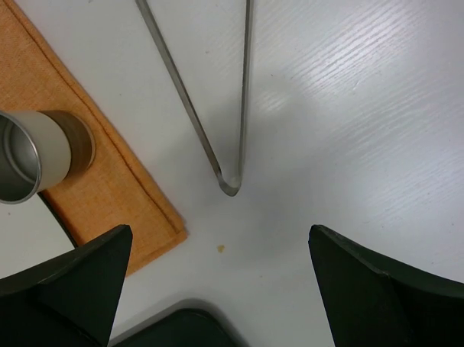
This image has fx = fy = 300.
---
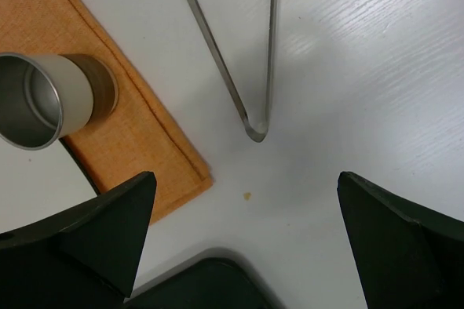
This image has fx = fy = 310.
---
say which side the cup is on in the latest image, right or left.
left
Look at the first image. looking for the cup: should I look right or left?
left
